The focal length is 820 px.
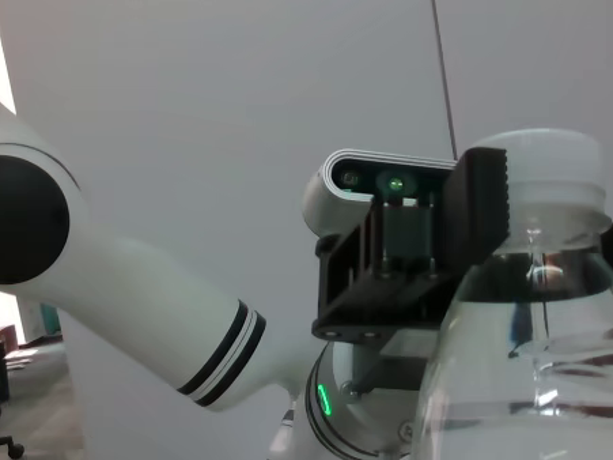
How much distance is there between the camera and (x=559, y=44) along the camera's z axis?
30.24 inches

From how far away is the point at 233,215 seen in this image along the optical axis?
799mm

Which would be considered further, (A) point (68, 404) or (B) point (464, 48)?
(A) point (68, 404)

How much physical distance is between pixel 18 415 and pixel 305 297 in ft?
10.337

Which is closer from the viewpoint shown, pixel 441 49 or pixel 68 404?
pixel 441 49

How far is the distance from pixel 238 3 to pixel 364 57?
12.9 centimetres

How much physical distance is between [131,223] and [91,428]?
0.202m

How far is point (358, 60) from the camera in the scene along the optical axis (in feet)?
2.555

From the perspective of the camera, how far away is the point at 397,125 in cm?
78.3

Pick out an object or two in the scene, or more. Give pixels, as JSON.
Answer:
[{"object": "bottle", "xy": [549, 408]}]

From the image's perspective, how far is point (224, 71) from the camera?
2.580 ft

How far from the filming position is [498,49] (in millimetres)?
771

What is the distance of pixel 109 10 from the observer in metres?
0.786

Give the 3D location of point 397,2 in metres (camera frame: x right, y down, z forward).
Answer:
(0.085, -0.213, 0.771)

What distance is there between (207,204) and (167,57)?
143 millimetres

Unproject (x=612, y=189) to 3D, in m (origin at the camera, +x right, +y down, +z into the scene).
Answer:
(0.292, -0.038, 0.779)

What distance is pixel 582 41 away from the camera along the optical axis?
0.767 metres
